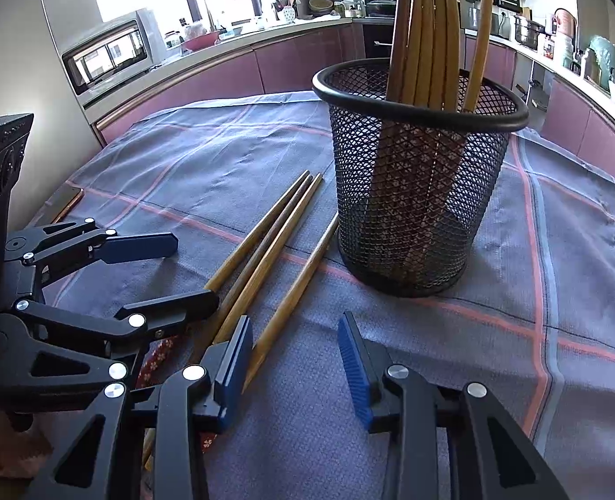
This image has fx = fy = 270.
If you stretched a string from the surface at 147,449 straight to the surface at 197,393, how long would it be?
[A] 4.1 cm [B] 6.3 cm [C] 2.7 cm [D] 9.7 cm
[B] 6.3 cm
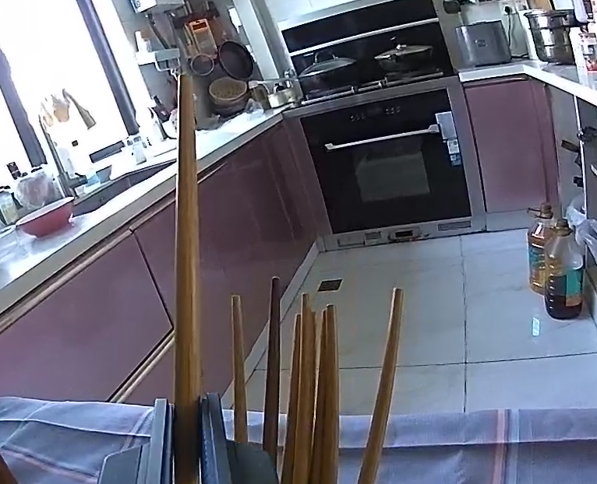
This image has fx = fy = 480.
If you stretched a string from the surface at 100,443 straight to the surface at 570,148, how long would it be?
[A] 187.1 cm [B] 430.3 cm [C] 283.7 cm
[A] 187.1 cm
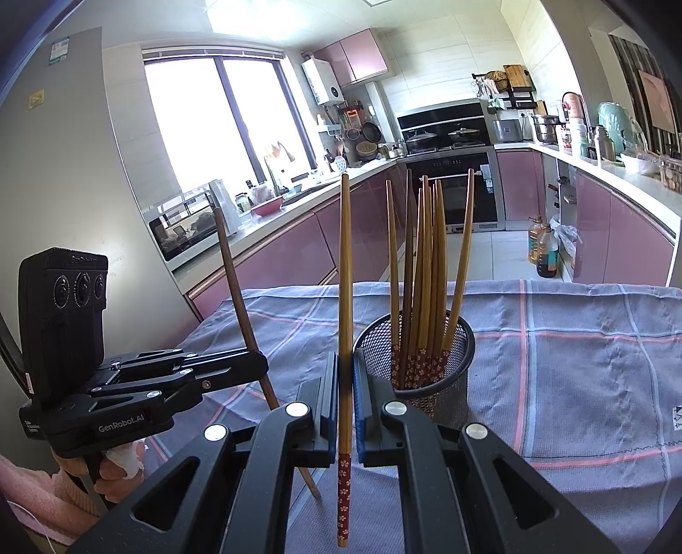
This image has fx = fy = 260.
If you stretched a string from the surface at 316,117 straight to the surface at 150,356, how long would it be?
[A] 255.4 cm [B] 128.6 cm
[A] 255.4 cm
